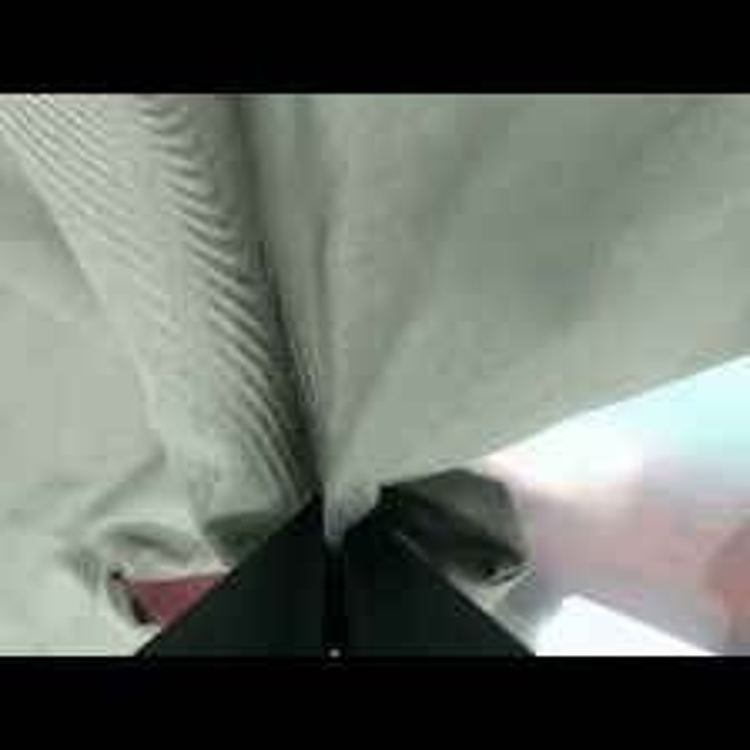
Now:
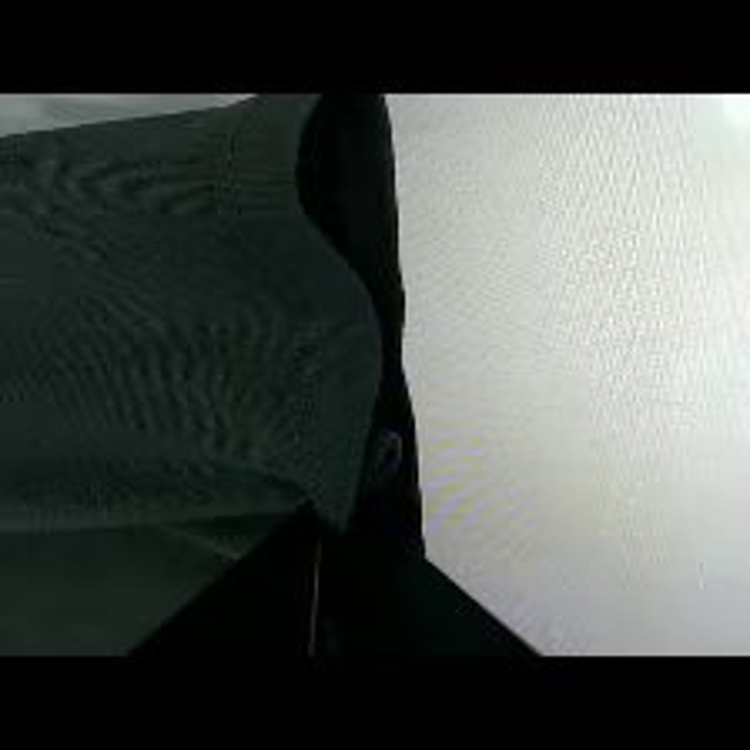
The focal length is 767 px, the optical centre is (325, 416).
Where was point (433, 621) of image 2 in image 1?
on the gripper
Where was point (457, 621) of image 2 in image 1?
on the gripper
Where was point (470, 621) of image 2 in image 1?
on the gripper
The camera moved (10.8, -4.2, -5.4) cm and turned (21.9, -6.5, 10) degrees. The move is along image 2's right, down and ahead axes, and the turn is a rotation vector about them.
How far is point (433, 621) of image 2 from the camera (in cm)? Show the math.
In image 1: it moves with the camera, so can't triangulate
Depth ≈ 14.9 cm
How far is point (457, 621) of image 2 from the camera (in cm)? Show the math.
In image 1: it moves with the camera, so can't triangulate
Depth ≈ 14.8 cm
